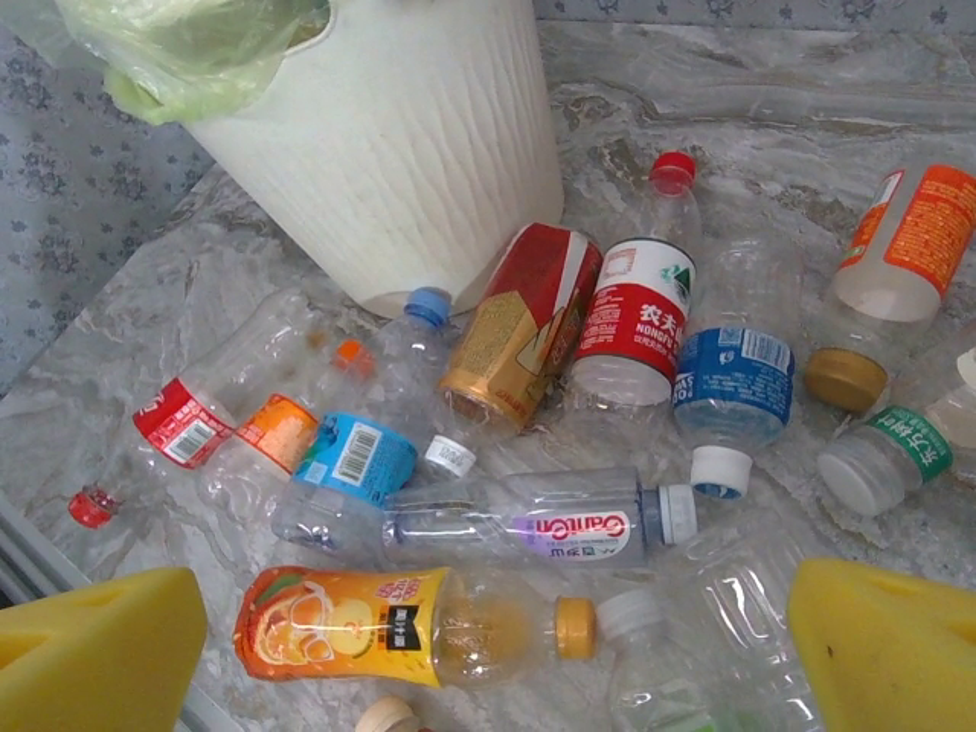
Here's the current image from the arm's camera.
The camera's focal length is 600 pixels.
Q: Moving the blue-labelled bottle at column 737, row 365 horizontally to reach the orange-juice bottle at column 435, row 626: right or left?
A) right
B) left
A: B
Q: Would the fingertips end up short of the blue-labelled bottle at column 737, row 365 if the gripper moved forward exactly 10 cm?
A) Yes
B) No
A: A
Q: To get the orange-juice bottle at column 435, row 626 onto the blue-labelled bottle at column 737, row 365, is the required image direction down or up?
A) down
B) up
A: B
